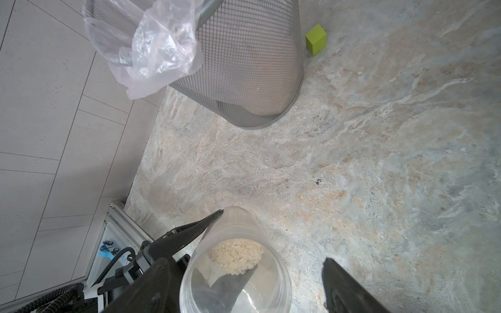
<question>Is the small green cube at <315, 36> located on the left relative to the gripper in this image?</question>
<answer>no</answer>
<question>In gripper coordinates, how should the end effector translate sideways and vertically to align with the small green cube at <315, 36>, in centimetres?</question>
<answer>Right: 14.3 cm / up: 14.8 cm.</answer>
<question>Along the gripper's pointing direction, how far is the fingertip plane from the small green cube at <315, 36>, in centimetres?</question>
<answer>Approximately 36.0 cm.</answer>
